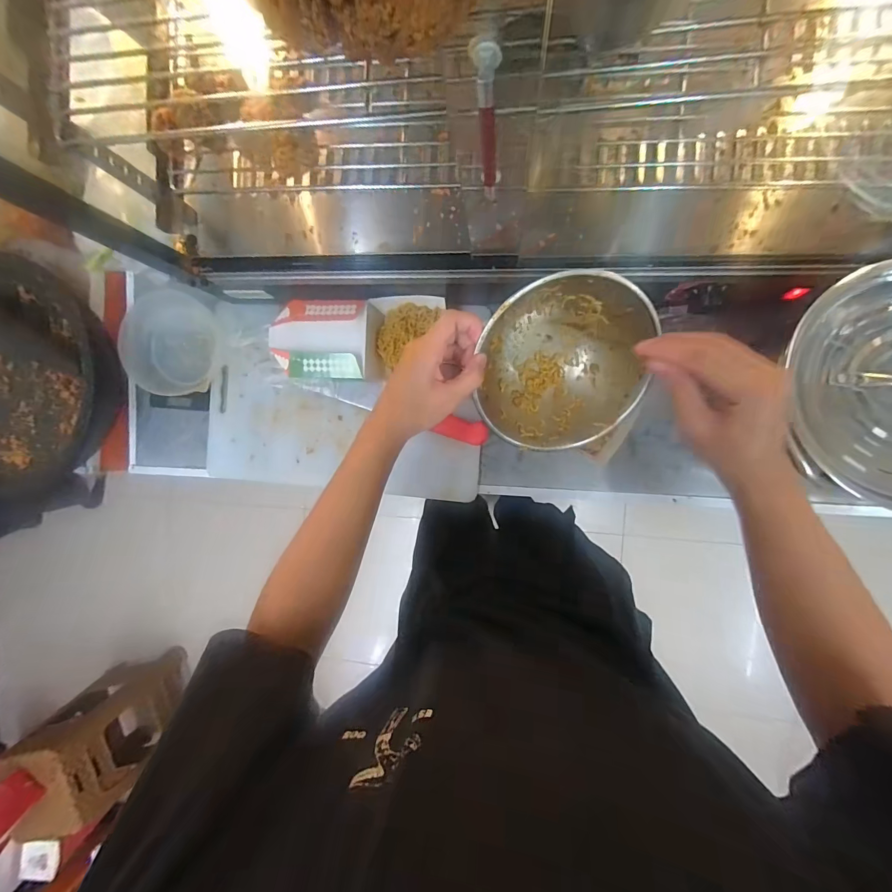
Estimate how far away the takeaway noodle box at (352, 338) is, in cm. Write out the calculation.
Endpoints: (281, 311), (444, 306)
True size ≈ 23.1 cm
Apparent size = √((444 - 281)² + (311 - 306)²) = 163 px
Focal length ≈ 390 px
Distance from the camera = focal length · true size / apparent size = 390 · 23.1 / 163 = 55.3 cm
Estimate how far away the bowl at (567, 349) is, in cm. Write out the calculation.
Endpoints: (480, 335), (660, 334)
True size ≈ 20.7 cm
Apparent size = √((660 - 480)² + (335 - 334)²) = 180 px
Distance from the camera = focal length · true size / apparent size = 390 · 20.7 / 180 = 44.9 cm
